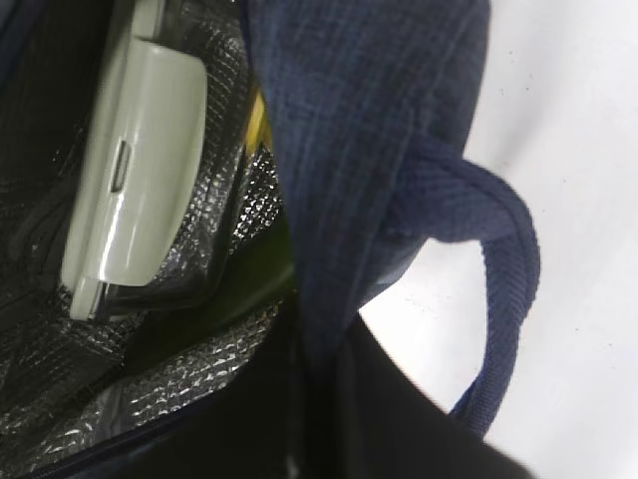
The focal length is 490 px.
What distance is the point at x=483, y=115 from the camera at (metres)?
0.264

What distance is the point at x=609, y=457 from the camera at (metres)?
0.296

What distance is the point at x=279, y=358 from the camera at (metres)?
0.087

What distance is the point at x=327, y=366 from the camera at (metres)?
0.094

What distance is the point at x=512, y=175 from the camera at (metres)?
0.269

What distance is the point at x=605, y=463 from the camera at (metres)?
0.297

